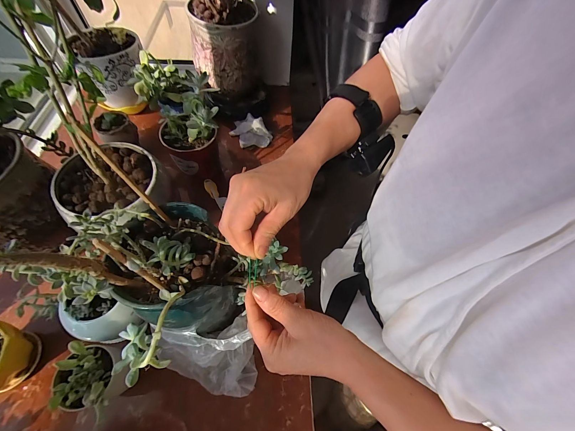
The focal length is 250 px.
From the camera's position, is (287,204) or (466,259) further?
(287,204)

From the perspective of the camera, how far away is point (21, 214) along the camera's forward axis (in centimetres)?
41.6

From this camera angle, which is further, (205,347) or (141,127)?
(141,127)

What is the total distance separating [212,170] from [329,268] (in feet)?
1.231

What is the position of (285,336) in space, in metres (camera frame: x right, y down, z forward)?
(-0.002, 0.119, 0.246)

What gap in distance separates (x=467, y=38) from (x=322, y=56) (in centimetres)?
106.7

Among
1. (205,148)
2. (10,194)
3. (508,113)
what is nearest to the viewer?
(508,113)

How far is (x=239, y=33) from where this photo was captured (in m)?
0.599

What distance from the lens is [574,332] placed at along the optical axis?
13.3 centimetres

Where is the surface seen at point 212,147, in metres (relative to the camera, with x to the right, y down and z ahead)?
(-0.171, -0.155, 0.572)

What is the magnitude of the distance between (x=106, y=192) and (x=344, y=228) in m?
0.769

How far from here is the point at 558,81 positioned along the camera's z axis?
0.478 ft

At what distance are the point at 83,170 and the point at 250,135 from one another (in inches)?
16.74

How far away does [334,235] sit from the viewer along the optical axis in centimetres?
96.4

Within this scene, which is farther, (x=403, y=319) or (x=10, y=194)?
(x=10, y=194)

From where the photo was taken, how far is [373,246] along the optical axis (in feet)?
0.906

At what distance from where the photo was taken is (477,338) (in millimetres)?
172

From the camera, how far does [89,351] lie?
1.212 feet

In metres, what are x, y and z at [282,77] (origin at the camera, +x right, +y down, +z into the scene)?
(-0.018, -0.469, 0.858)

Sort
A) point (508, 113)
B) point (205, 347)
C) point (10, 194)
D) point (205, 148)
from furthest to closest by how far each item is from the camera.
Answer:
point (205, 148) > point (10, 194) > point (205, 347) > point (508, 113)

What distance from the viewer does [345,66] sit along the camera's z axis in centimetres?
102.7

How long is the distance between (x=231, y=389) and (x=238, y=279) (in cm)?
18.0

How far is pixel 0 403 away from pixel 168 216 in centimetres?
43.4
